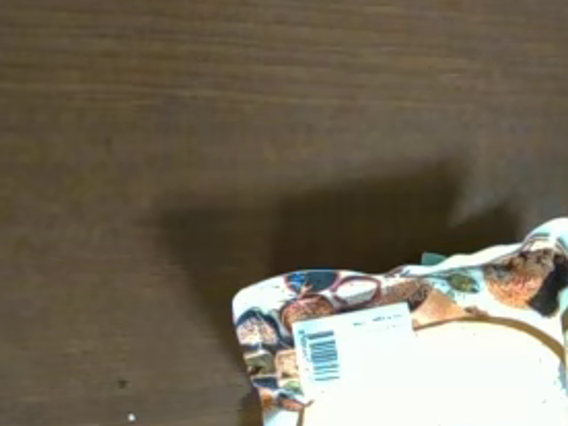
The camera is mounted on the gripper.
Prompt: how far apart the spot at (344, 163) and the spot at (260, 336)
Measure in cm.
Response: 9.2cm

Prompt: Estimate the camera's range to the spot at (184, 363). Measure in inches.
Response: 11.9in

